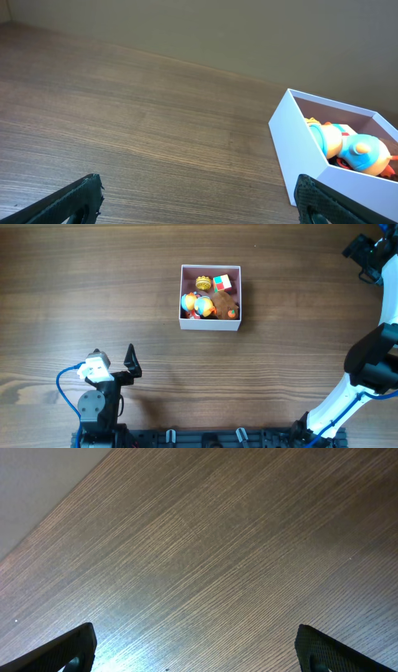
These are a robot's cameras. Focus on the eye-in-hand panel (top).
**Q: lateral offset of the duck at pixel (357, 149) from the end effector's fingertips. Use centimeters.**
21.5cm to the right

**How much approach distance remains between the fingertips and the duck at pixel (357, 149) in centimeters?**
15.1cm

